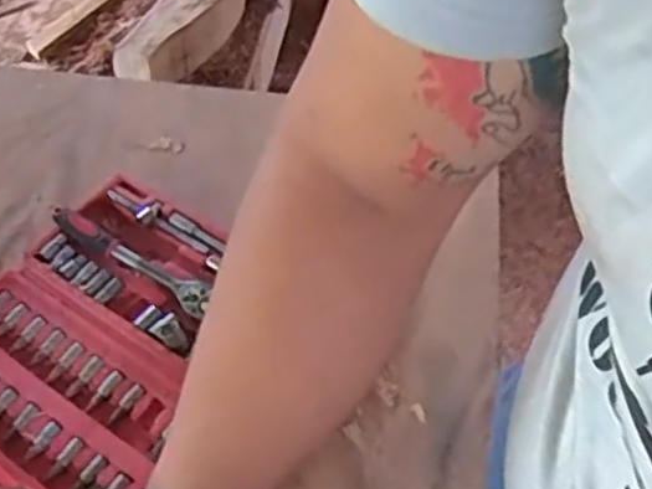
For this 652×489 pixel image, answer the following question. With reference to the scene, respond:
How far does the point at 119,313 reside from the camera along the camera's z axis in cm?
65.7

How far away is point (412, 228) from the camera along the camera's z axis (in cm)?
42.0

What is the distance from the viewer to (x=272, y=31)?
5.176 feet

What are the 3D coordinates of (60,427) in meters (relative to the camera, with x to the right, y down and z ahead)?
(-0.200, 0.137, 0.598)

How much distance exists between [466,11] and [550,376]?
0.18 meters

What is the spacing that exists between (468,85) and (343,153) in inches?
3.35

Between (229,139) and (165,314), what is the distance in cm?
23.5

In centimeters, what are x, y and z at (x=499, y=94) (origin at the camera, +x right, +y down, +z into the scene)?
(6.3, -5.5, 32.1)

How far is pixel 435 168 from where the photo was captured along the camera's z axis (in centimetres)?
36.4

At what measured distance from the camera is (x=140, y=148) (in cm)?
81.0

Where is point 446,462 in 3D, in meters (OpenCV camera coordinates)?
(0.085, 0.160, 0.607)

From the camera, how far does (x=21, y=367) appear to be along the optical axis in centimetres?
63.3

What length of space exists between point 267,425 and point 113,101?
1.766ft

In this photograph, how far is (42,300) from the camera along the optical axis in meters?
0.67

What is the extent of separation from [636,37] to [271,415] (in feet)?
0.91

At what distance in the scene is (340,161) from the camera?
391mm

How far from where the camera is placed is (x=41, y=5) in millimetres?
1635
